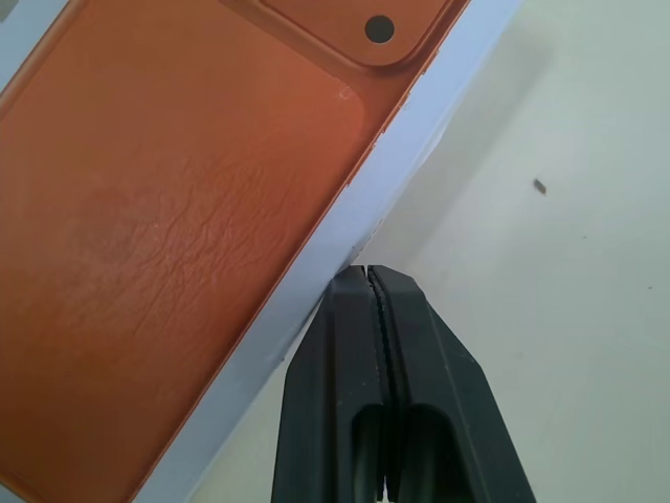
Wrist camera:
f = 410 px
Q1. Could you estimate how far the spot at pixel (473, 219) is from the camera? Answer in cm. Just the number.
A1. 13.1

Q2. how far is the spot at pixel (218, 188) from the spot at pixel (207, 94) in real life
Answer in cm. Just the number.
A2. 2.3

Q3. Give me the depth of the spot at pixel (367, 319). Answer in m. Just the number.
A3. 0.074

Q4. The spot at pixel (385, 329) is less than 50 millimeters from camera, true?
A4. no

